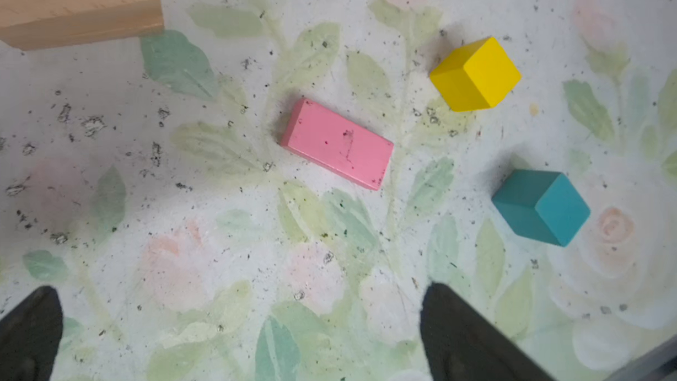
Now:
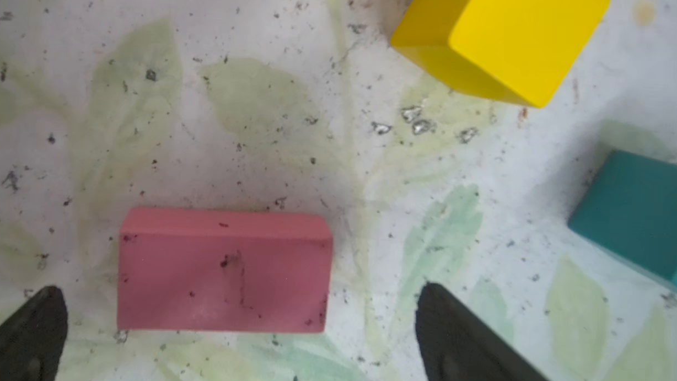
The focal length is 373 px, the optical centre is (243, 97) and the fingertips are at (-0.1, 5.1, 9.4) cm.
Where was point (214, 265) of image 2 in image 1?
[340, 132]
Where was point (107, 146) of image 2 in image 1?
[294, 67]
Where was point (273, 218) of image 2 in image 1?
[365, 128]
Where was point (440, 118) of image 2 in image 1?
[443, 119]
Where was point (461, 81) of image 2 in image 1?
[457, 100]
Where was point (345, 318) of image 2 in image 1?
[379, 205]
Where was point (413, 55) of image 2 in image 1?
[437, 85]
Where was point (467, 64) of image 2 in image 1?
[467, 81]
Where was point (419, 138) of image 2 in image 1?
[432, 125]
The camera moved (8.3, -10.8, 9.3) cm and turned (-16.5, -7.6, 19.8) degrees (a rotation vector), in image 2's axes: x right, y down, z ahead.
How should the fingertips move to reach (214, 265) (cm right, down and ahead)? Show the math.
Same point in image 1: (340, 132)
Lens distortion: small
Without the rotation = (340, 132) rotated by (16.5, 7.6, -19.8) degrees = (385, -22)
Shift in y = -22 − 265 = -287 px
Pixels from centre = -22 − 97 = -119 px
Depth = (focal length × move down − pixels from centre × move ahead) / shift = (373 × (-10.8) − (-119) × 9.3) / (-287) = (-4028.4 − (-1106.7)) / (-287) = -2921.7 / (-287) = 10.2 cm
Right of the camera ≈ -0.8 cm
Down from the camera ≈ 4.3 cm
From the fingertips = (right, down, depth) − fingertips = (-0.8, 4.3, 10.2) − (-0.1, 5.1, 9.4) = (-0.7, -0.8, 0.8) cm
Would closing now pinch that exact spot? maybe
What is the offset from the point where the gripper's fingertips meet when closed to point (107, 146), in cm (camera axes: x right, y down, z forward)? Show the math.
Same point in image 1: (294, 67)
Lens distortion: small
Without the rotation = (294, 67) rotated by (16.5, 7.6, -19.8) degrees = (316, -74)
Shift in y = -74 − 146 = -220 px
Pixels from centre = -74 − 97 = -171 px
Depth = (focal length × move down − pixels from centre × move ahead) / shift = (373 × (-10.8) − (-171) × 9.3) / (-220) = (-4028.4 − (-1590.3)) / (-220) = -2438.1 / (-220) = 11.1 cm
Right of the camera = (x − centre x) × depth / focal length = (107 − 243) × 11.1 / 373 = -4.0 cm
Down from the camera = (y − centre y) × depth / focal length = (146 − 97) × 11.1 / 373 = 1.5 cm
From the fingertips = (right, down, depth) − fingertips = (-4.0, 1.5, 11.1) − (-0.1, 5.1, 9.4) = (-3.9, -3.6, 1.7) cm
Would closing now pinch that exact spot? no
